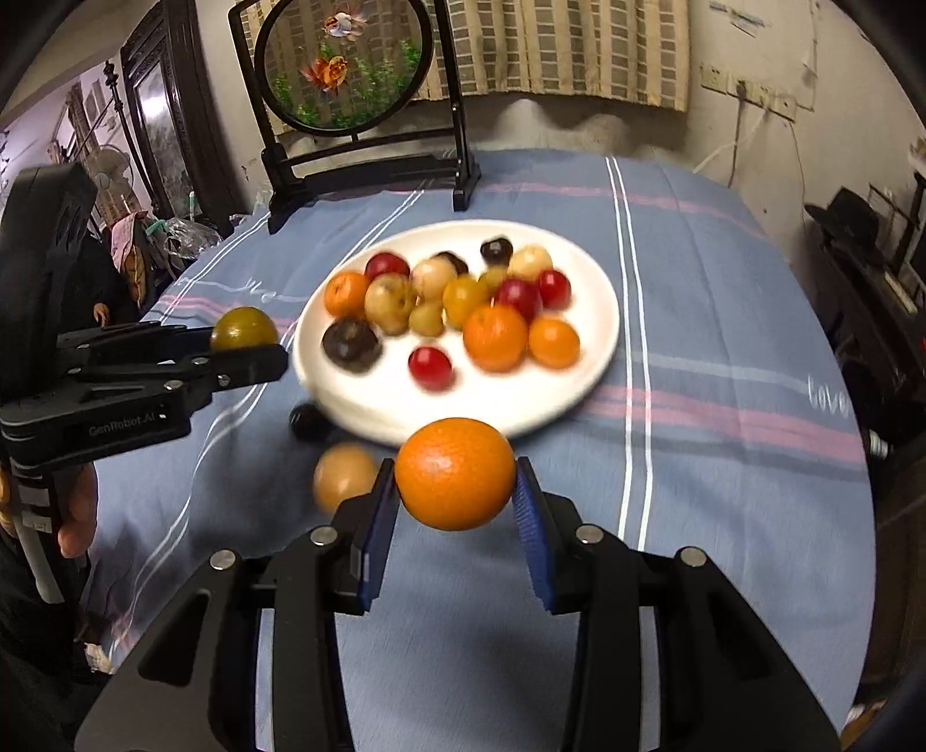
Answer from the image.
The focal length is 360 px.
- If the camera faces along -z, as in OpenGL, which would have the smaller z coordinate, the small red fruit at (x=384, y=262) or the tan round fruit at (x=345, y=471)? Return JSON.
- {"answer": "the small red fruit"}
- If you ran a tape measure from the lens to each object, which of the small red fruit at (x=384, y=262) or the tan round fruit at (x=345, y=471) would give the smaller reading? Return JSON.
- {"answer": "the tan round fruit"}
